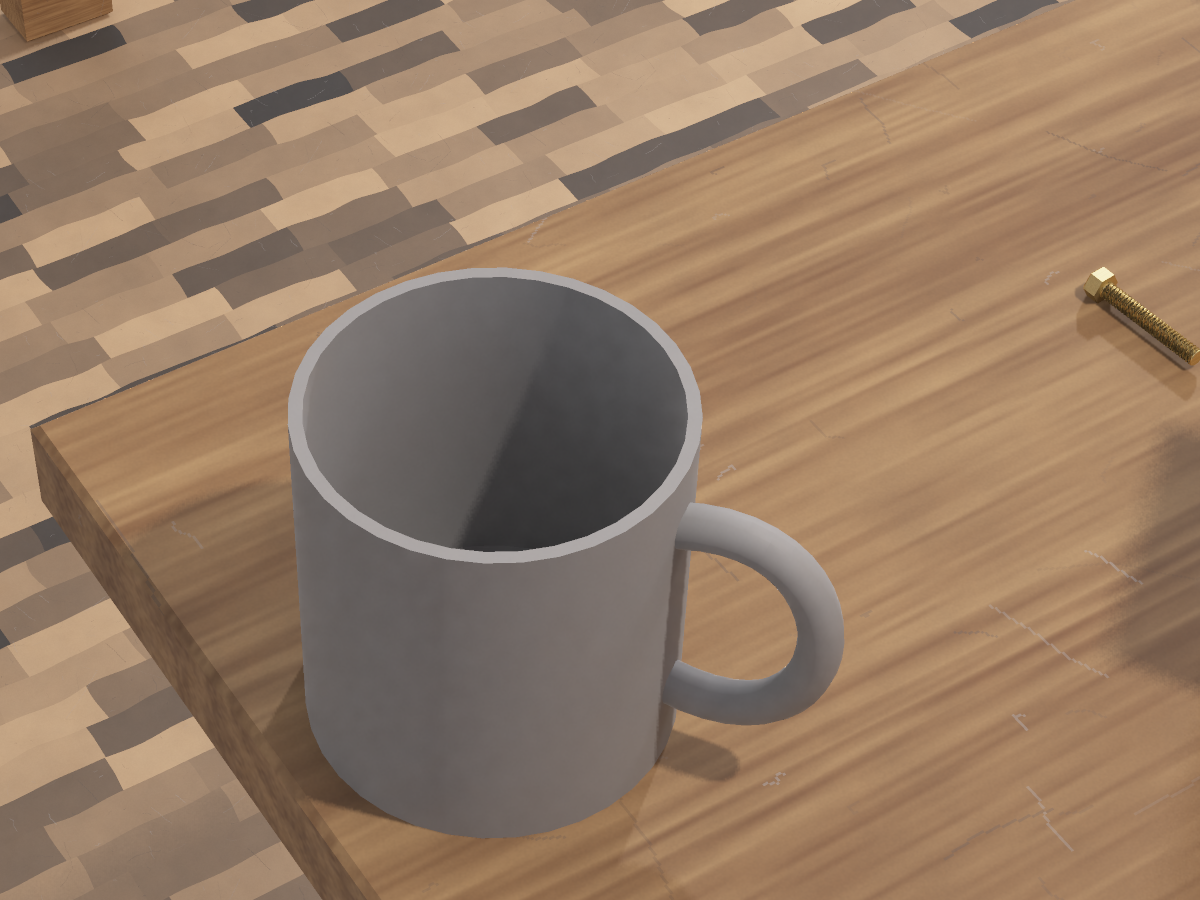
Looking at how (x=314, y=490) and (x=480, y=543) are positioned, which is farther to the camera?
(x=480, y=543)

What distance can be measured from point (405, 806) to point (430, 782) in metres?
0.013

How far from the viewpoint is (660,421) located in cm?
61.0

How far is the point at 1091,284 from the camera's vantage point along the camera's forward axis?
0.739 meters

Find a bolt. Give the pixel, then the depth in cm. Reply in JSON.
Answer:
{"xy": [1138, 314], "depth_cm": 73.3}

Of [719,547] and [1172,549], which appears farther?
[1172,549]

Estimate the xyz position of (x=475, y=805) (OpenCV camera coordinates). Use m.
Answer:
(-0.027, 0.077, 0.609)

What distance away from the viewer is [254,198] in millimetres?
1952

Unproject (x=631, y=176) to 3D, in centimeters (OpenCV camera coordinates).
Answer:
(2.2, -19.2, 198.2)

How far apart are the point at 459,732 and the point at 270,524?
4.28 inches

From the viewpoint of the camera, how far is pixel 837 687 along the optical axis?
2.133 feet

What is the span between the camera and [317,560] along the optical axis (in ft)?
1.906

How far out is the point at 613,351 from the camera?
613 millimetres

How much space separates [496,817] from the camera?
61.2cm

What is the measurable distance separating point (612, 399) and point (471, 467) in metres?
0.046

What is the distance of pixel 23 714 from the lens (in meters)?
1.635

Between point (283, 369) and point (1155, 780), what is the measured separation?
239 millimetres

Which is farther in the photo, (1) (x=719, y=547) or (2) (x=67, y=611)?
(2) (x=67, y=611)
